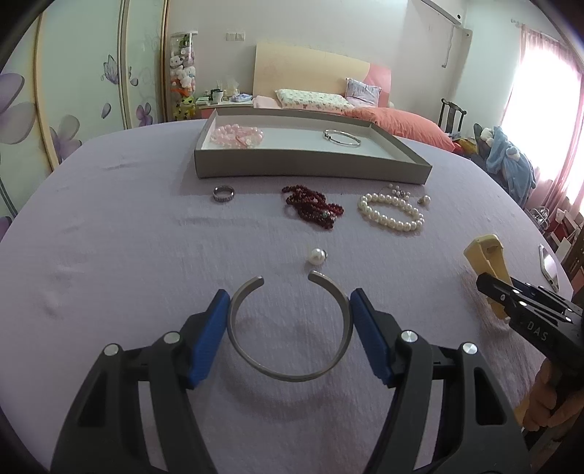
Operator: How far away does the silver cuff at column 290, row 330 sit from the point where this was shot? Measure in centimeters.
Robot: about 13.0 centimeters
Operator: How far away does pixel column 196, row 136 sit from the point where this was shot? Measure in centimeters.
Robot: about 32.8 centimeters
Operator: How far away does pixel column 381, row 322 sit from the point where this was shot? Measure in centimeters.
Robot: about 8.2 centimeters
